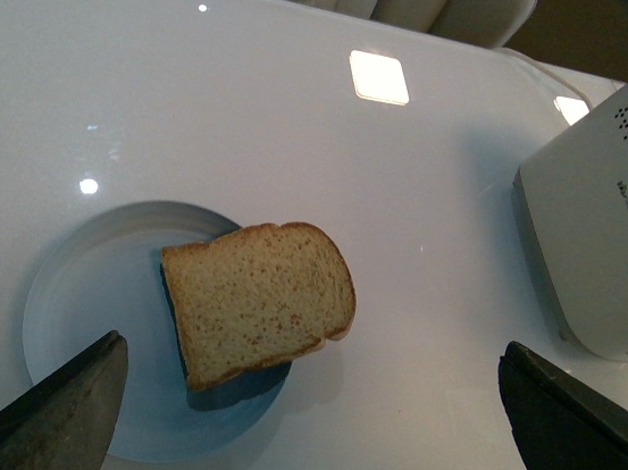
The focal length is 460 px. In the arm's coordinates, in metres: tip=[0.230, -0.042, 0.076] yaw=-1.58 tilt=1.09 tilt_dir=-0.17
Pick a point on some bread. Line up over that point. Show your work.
Bread: pixel (257, 301)
Where the gripper would land: (166, 463)
Error right in the image ≈ 0.051 m
Error up in the image ≈ 0.114 m
Image right, in the arm's axes = (cos(yaw), sin(yaw)) = (cos(-1.58), sin(-1.58)) = (-0.009, -1.000)
Image up, in the arm's axes = (-sin(yaw), cos(yaw)) = (1.000, -0.009)
Move = error right × image right + error up × image up = 0.051 × (-0.009, -1.000) + 0.114 × (1.000, -0.009) = (0.114, -0.052) m
Goal = tip + move = (0.230, -0.042) + (0.114, -0.052) = (0.344, -0.094) m
Length of the move = √(0.114² + (-0.052)²) = 0.125 m
Lined up before the move (within 0.02 m)? 0.125 ≥ 0.02, so no
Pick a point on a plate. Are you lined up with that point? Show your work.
Plate: pixel (90, 301)
Where the gripper would land: (166, 463)
Error right in the image ≈ -0.069 m
Error up in the image ≈ 0.109 m
Image right, in the arm's axes = (cos(yaw), sin(yaw)) = (cos(-1.58), sin(-1.58)) = (-0.009, -1.000)
Image up, in the arm's axes = (-sin(yaw), cos(yaw)) = (1.000, -0.009)
Move = error right × image right + error up × image up = -0.069 × (-0.009, -1.000) + 0.109 × (1.000, -0.009) = (0.110, 0.068) m
Goal = tip + move = (0.230, -0.042) + (0.110, 0.068) = (0.340, 0.026) m
Length of the move = √(0.110² + 0.068²) = 0.129 m
Lined up (within 0.02 m)? 0.129 ≥ 0.02, so no
